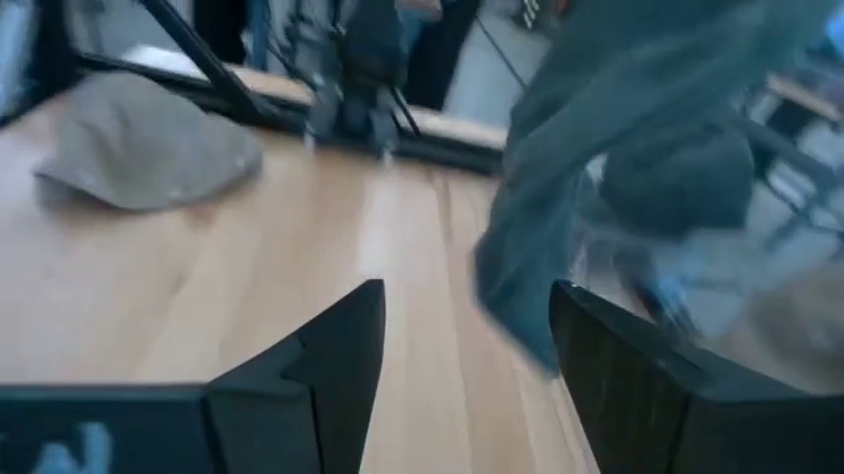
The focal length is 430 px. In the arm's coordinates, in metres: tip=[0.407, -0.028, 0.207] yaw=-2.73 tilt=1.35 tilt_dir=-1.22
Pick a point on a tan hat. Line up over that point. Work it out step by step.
Tan hat: pixel (150, 156)
Where the gripper would land: below the picture
Gap right in the picture: about -0.246 m
Gap up in the picture: about 0.320 m
Picture right, in the arm's axes = (cos(yaw), sin(yaw)) = (cos(-2.73), sin(-2.73)) = (-0.916, -0.400)
Picture up, in the arm's axes = (-sin(yaw), cos(yaw)) = (0.400, -0.916)
Move = gap right * picture right + gap up * picture up = -0.246 * (-0.916, -0.400) + 0.320 * (0.400, -0.916) = (0.353, -0.195) m
Target = tip + move = (0.407, -0.028) + (0.353, -0.195) = (0.760, -0.223) m
Distance to move = sqrt(0.353^2 + (-0.195)^2) = 0.403 m
Lined up already (within 0.02 m)? 0.403 >= 0.02, so no
